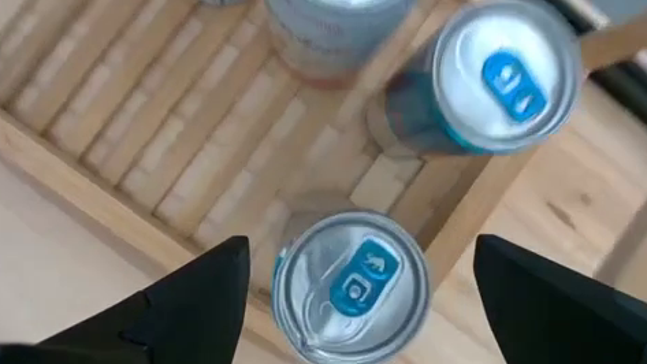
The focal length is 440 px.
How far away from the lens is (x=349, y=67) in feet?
0.730

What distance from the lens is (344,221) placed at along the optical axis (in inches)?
5.48

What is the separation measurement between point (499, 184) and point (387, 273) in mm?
154

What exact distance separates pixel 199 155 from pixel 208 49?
66mm

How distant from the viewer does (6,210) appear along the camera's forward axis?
271mm

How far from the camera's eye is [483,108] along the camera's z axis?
0.150 meters

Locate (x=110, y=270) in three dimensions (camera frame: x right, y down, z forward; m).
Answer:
(-0.131, 0.054, 0.275)

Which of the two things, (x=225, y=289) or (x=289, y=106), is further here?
(x=289, y=106)

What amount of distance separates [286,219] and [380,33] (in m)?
0.137

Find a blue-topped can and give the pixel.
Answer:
(504, 77)

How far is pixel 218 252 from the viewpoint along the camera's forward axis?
9.5 centimetres

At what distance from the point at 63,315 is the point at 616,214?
36.1cm

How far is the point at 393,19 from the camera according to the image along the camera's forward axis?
172mm

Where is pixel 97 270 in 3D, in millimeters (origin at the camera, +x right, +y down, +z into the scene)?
(-139, 54, 274)

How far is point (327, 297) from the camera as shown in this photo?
13.9cm

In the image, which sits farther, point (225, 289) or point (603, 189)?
point (603, 189)

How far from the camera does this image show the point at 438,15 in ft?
0.930

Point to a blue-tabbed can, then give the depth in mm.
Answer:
[350,289], 138 mm
